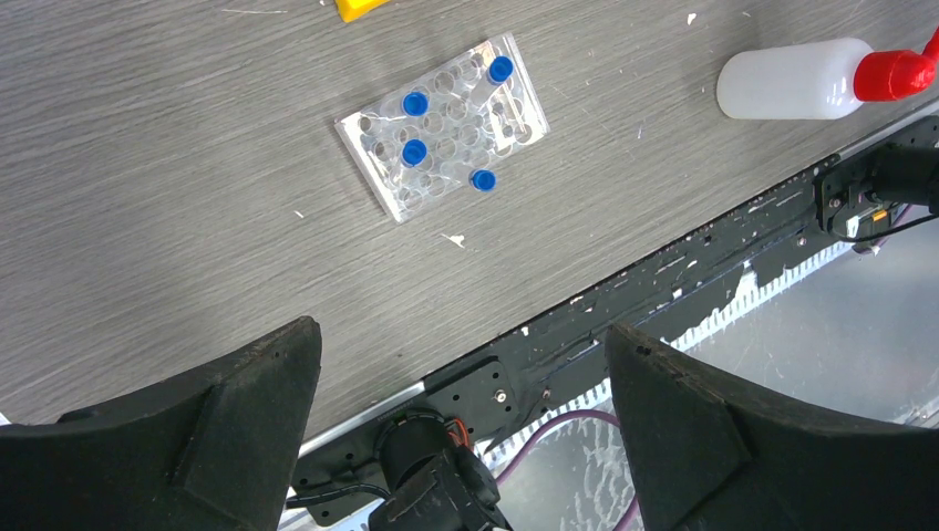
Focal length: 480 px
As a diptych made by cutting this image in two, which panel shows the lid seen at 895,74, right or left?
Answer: right
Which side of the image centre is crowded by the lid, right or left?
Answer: right
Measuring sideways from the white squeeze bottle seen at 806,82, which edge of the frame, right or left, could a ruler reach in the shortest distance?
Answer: right
